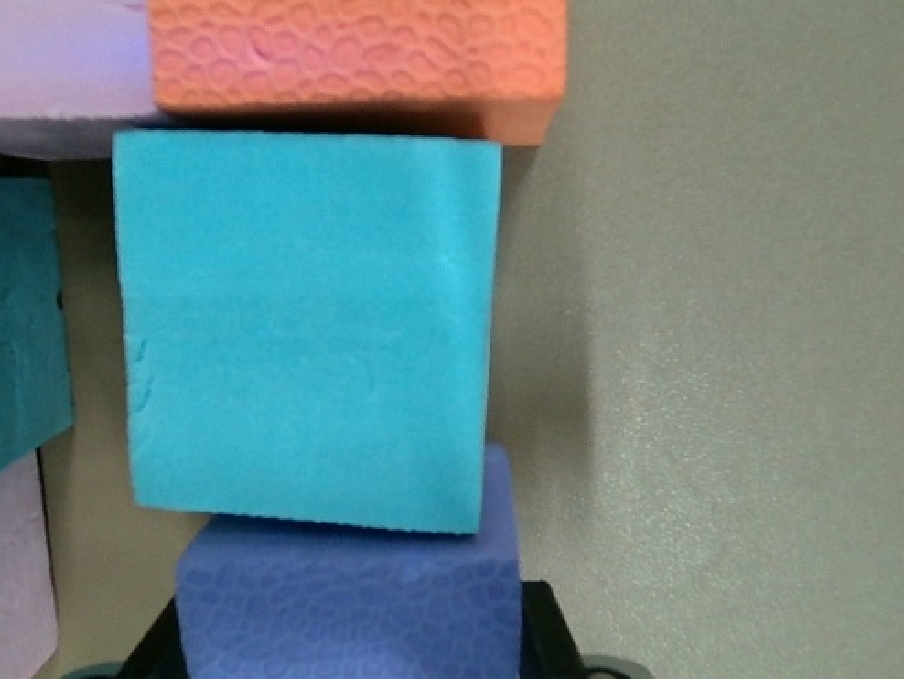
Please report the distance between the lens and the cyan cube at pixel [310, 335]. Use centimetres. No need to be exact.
11 cm
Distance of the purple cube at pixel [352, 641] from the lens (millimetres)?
123 mm
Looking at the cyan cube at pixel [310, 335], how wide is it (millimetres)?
57 mm
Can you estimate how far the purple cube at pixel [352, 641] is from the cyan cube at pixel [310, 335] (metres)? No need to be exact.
0.06 m
